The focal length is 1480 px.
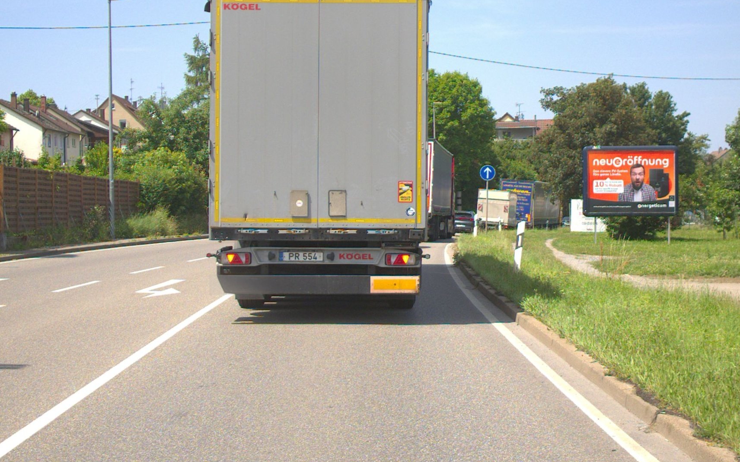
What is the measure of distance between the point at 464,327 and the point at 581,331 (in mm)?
3231

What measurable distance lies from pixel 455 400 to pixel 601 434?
169 centimetres

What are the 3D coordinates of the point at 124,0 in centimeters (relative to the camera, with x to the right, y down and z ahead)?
(-822, -768, 4953)

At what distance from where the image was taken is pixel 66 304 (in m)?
20.2

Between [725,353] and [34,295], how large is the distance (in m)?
13.1

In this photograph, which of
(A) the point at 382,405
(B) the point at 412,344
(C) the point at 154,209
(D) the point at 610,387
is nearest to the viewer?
(A) the point at 382,405

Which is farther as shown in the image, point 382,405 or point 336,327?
point 336,327

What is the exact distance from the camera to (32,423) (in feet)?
32.5

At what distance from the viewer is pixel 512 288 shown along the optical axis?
70.5ft

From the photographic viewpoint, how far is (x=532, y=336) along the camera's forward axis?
16231mm

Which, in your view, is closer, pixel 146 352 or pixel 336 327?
pixel 146 352

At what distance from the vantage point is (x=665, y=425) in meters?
9.53

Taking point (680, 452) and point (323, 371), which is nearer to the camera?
point (680, 452)

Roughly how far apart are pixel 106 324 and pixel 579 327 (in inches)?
233

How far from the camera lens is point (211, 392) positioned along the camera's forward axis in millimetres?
11508

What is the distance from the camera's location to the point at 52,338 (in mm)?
15719

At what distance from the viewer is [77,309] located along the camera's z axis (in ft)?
63.7

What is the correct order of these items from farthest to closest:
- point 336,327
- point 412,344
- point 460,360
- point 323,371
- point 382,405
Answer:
point 336,327 → point 412,344 → point 460,360 → point 323,371 → point 382,405

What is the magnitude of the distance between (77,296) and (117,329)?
5.44m

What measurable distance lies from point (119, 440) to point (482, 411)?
2.65 metres

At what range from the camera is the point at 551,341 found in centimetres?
1542

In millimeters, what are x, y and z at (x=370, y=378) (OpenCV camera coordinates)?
(1, 1230, 12429)

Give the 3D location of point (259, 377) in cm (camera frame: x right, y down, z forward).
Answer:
(-94, 123, 1250)
